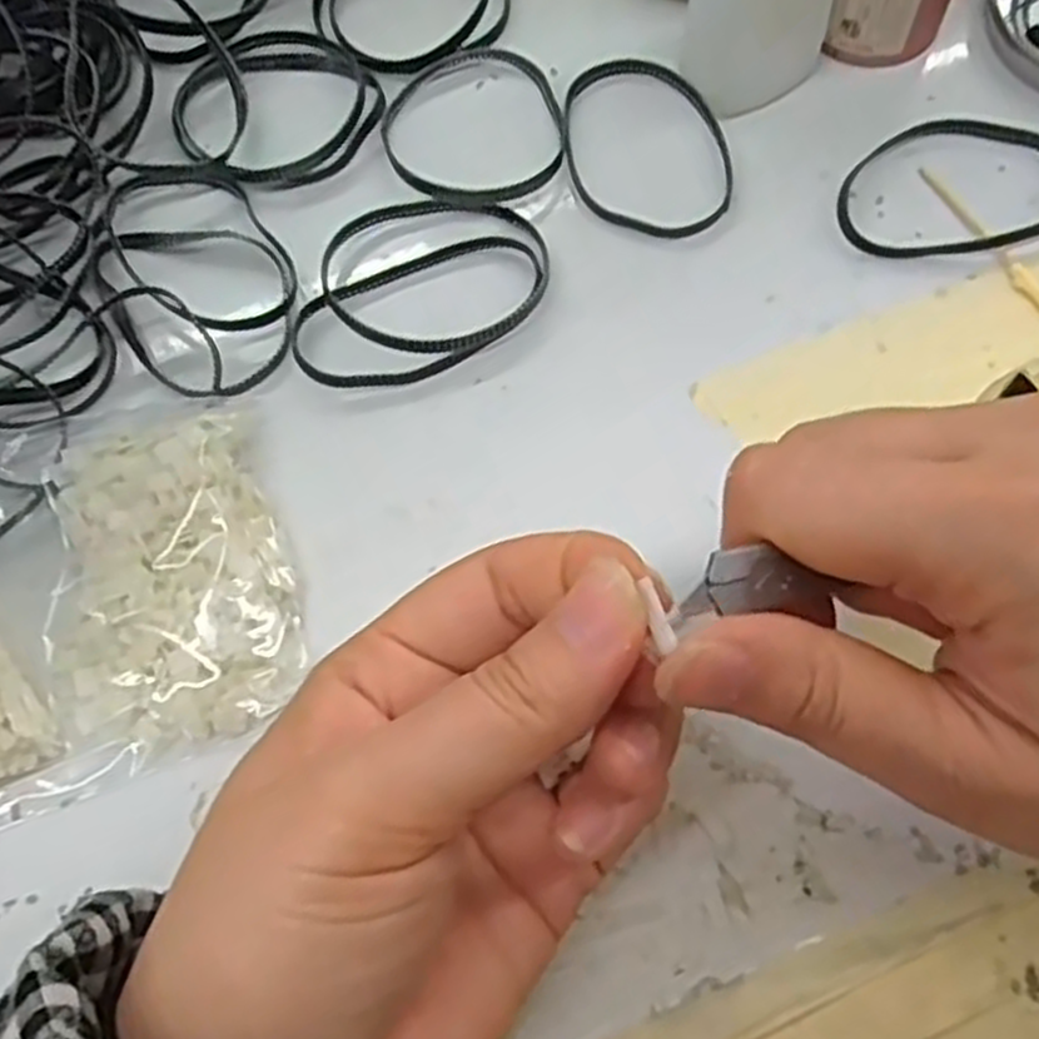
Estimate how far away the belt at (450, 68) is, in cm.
30.4
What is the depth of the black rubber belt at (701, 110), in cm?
29.9
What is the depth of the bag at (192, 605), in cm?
24.7
